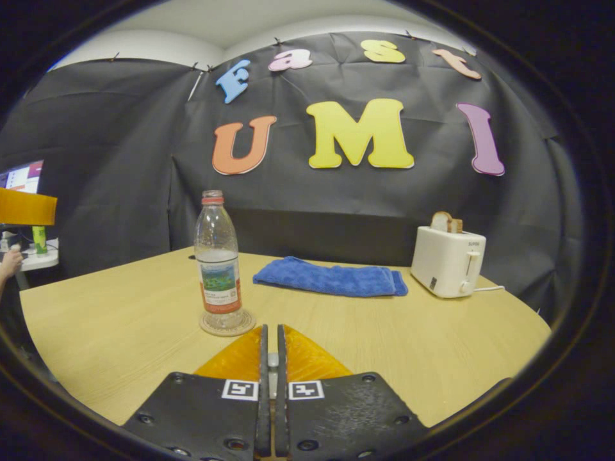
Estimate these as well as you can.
depth to the white toaster located at <448, 260>: 40.1 cm
distance from the round coaster located at <227, 324> to the white toaster located at <448, 260>: 47.0 cm
lens-to-round coaster located at <227, 324> distance: 27.0 cm
viewer distance to the spot at <393, 312>: 35.7 cm
the folded blue towel located at <331, 278> depth value: 50.8 cm
